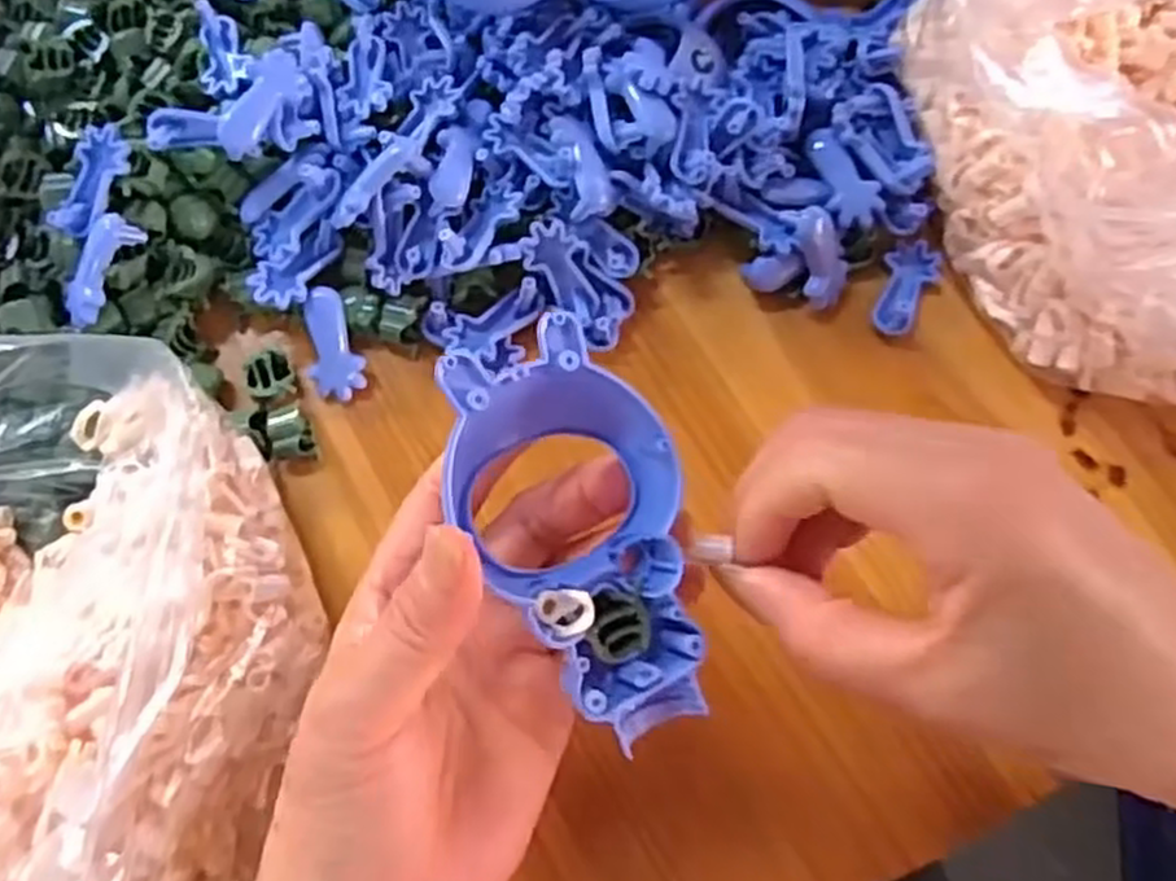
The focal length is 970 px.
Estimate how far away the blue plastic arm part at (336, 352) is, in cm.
34.4
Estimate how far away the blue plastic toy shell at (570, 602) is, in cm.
24.4
